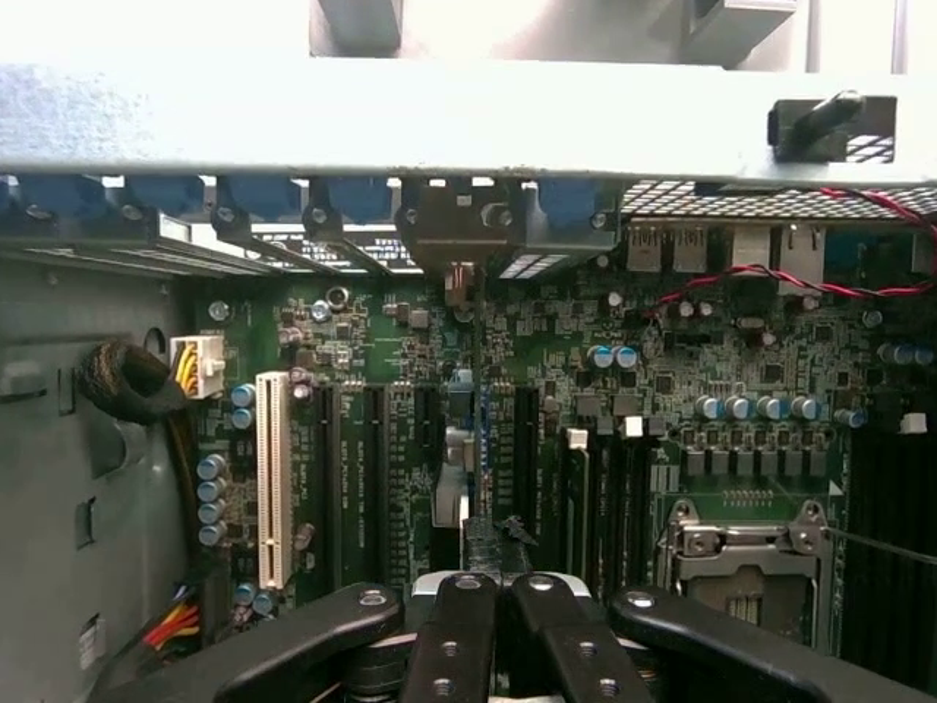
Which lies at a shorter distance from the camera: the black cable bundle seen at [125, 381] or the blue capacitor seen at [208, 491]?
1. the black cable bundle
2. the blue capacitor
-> 1
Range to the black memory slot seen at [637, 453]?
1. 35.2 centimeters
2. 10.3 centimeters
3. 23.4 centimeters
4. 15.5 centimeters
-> 3
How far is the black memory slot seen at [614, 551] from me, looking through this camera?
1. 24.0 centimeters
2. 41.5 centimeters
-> 1
